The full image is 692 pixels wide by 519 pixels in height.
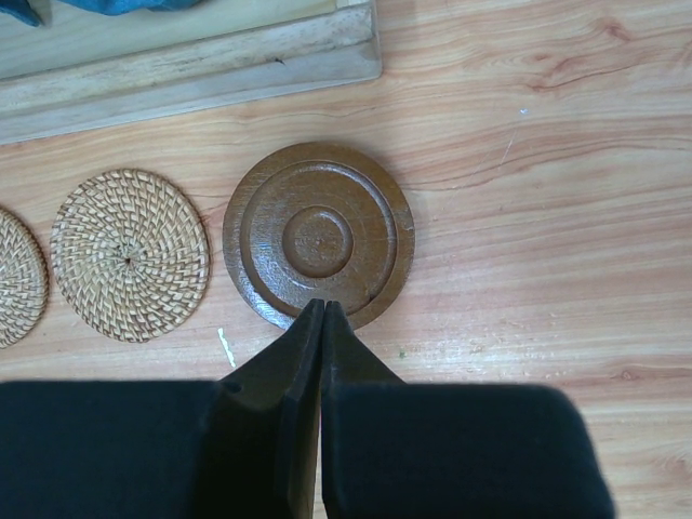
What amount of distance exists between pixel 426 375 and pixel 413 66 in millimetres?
174

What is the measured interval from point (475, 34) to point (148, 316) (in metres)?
0.250

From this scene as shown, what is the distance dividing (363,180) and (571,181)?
0.363 feet

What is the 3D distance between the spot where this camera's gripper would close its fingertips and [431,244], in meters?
0.107

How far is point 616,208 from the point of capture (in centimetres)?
22.1

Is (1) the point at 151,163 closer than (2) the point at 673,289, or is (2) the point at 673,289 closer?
(2) the point at 673,289

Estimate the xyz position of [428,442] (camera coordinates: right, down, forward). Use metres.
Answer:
(0.006, 0.014, 0.031)

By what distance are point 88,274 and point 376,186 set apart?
7.46 inches

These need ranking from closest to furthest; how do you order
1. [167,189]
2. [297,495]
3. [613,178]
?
1. [297,495]
2. [613,178]
3. [167,189]

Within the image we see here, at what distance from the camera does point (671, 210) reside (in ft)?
0.711

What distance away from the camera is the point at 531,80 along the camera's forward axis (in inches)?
8.67

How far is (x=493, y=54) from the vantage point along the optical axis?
0.727ft

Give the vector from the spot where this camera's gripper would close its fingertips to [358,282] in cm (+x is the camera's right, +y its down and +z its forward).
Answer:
(1.5, -0.5, 8.7)

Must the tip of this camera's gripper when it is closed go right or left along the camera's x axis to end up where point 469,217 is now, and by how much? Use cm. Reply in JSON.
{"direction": "right", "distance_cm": 7.6}

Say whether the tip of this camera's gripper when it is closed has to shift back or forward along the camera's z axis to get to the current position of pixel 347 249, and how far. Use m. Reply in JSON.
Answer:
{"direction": "forward", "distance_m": 0.087}

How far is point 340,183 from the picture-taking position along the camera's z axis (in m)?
0.231

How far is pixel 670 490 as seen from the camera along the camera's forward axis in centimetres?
23.1

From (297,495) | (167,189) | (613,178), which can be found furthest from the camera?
(167,189)

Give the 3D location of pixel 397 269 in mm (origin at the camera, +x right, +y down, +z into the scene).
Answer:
(30, 7, 230)

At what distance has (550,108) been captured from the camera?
220 millimetres

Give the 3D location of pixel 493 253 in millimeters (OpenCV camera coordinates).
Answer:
(83, -2, 232)

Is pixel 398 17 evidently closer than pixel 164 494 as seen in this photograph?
No

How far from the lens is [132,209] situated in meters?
0.255

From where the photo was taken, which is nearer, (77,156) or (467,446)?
(467,446)

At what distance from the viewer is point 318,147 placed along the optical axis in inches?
9.04

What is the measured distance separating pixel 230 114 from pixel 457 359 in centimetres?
19.4

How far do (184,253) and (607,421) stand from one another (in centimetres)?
26.1
